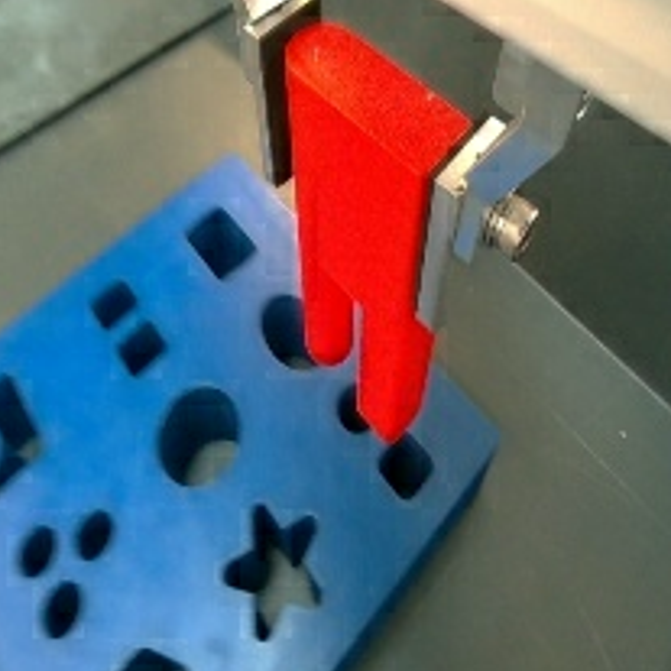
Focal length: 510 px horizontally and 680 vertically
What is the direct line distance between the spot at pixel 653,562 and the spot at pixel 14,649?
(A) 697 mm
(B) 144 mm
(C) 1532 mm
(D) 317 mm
(D)
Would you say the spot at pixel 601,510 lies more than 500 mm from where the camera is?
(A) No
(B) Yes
(A)
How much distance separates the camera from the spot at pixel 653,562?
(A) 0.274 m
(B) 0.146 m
(A)
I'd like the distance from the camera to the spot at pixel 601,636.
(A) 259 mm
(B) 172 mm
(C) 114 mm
(A)
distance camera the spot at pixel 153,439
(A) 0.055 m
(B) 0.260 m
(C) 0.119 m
(B)
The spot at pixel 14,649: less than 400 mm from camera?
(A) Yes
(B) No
(A)
